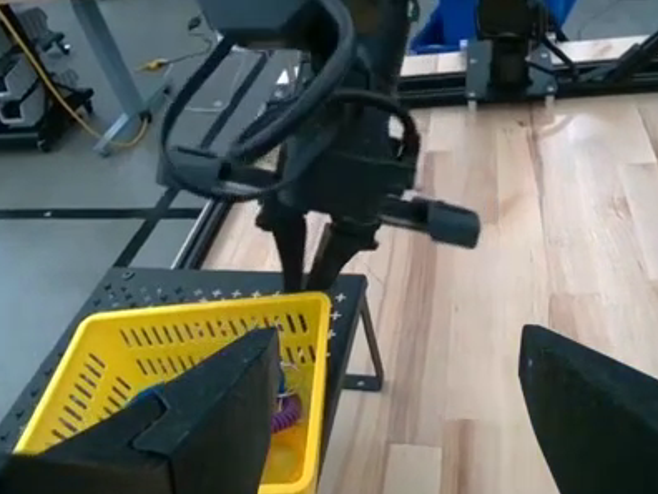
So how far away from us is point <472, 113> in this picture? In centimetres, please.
77.0 cm

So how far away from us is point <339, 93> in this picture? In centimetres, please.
26.9 cm

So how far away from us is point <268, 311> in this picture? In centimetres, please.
32.5 cm

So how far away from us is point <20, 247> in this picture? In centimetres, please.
230.6 cm

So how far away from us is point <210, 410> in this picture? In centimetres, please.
7.0 cm

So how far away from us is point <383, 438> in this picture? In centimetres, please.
43.6 cm

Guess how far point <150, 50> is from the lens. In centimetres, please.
347.7 cm

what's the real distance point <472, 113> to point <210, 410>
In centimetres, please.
76.5 cm

